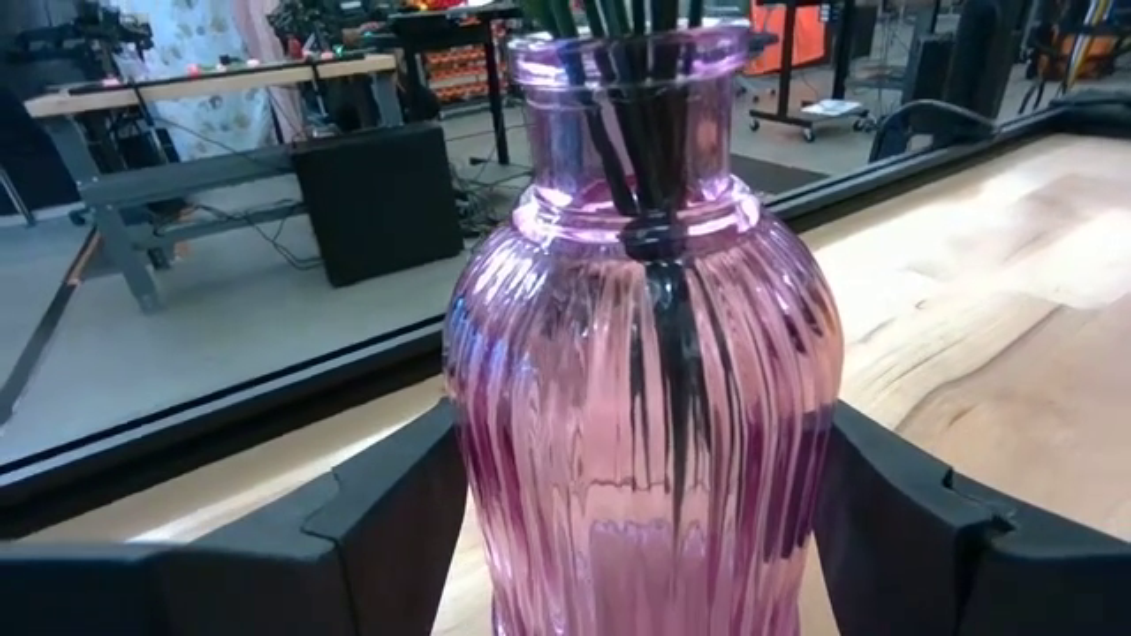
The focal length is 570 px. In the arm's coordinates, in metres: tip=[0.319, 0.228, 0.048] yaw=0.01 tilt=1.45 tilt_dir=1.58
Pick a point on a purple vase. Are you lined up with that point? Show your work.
Purple vase: pixel (645, 347)
Where the gripper would land if lowered vertically: (624, 623)
Offset right in the image ≈ 0.001 m
Offset up in the image ≈ -0.028 m, ignoring height (the point only appears above the landing spot because of the viewpoint)
Image right, in the arm's axes = (cos(yaw), sin(yaw)) = (cos(0.01), sin(0.01)) = (1.000, 0.010)
Image up, in the arm's axes = (-sin(yaw), cos(yaw)) = (-0.010, 1.000)
Move = offset right × image right + offset up × image up = 0.001 × (1.000, 0.010) + (-0.028) × (-0.010, 1.000) = (0.001, -0.028) m
New position = tip + move = (0.319, 0.228) + (0.001, -0.028) = (0.320, 0.200) m
Length of the move = √(0.001² + (-0.028)²) = 0.028 m
Lined up (within 0.02 m)? 0.028 ≥ 0.02, so no
